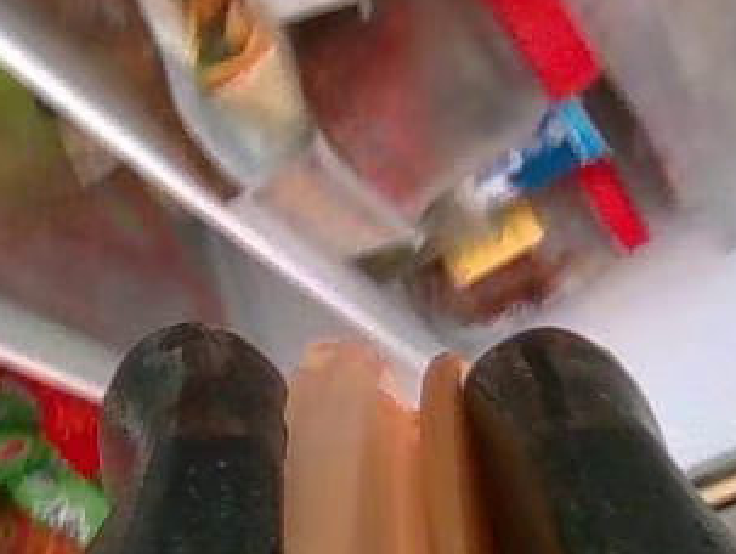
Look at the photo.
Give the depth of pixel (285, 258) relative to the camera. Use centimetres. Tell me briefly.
The z-distance from the camera to pixel (285, 258) is 49.6 centimetres.
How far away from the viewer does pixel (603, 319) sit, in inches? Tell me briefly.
In camera coordinates, pixel (603, 319) has a depth of 26.1 inches.
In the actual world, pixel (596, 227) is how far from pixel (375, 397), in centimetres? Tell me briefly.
Straight-line distance, pixel (596, 227) to pixel (375, 397): 53.5 centimetres.
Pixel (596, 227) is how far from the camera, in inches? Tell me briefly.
Looking through the camera, pixel (596, 227) is about 24.1 inches away.
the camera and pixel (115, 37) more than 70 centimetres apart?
no
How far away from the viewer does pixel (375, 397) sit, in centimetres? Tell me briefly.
The depth of pixel (375, 397) is 9.8 centimetres.
